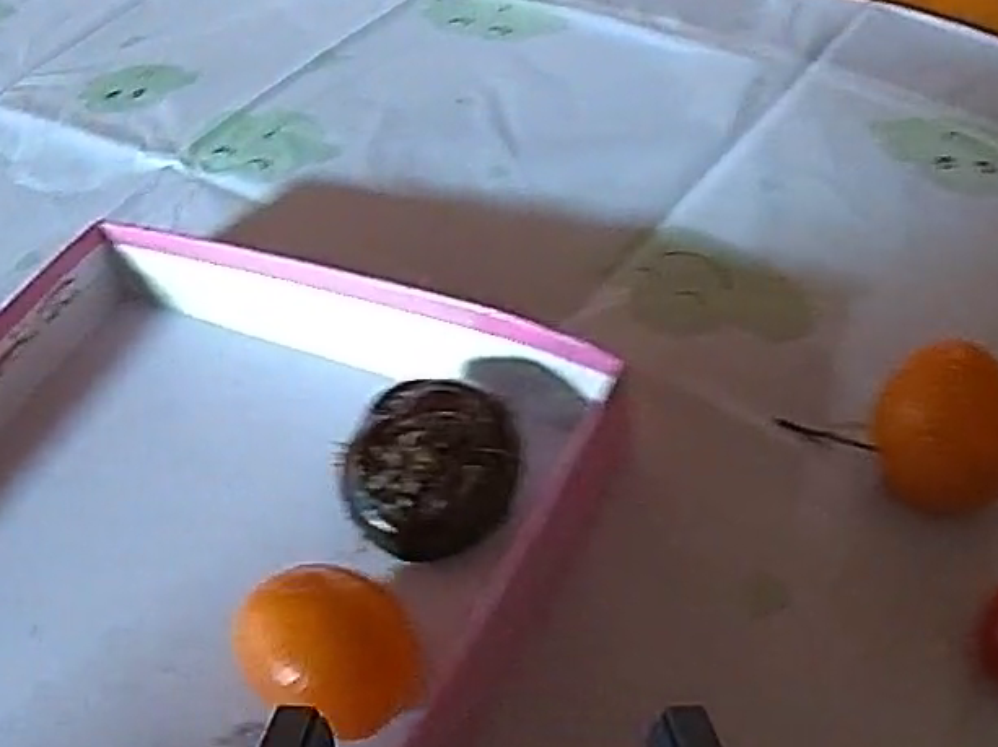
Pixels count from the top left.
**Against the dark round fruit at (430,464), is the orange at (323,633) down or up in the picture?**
down

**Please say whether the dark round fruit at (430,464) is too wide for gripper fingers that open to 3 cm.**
yes

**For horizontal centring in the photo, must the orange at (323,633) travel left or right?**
right

